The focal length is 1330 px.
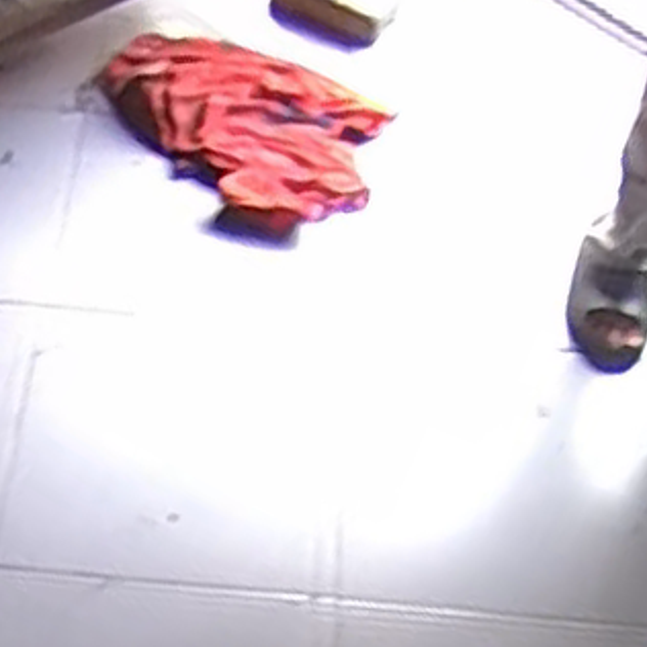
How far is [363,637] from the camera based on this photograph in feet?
4.87

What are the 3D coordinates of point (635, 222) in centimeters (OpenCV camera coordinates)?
(39.5, -13.0, 174.5)

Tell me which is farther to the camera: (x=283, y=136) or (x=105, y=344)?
(x=283, y=136)

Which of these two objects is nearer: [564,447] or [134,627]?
[134,627]

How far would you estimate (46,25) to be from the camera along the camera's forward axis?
1.74 metres

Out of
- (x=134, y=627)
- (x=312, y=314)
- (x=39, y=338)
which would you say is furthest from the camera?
(x=312, y=314)

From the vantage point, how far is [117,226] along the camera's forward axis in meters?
1.93

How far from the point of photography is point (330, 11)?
214.4 centimetres

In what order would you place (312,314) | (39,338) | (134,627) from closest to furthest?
(134,627), (39,338), (312,314)

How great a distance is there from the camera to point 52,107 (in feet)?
6.29

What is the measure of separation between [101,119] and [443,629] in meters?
0.90

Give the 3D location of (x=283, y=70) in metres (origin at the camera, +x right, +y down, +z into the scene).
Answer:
(-0.060, -0.375, 1.973)

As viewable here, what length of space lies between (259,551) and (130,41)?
2.766 ft

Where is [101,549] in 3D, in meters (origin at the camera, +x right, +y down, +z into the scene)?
(-0.256, 0.261, 1.522)

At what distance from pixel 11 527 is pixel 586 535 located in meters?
0.75

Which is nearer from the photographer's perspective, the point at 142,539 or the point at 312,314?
the point at 142,539

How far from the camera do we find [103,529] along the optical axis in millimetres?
1545

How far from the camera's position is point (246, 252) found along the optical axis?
1.88 metres

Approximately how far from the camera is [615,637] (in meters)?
1.46

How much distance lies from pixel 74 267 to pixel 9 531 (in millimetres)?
518

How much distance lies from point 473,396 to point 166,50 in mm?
680

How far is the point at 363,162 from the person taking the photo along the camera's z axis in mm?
1998

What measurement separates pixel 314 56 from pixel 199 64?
14.06 inches
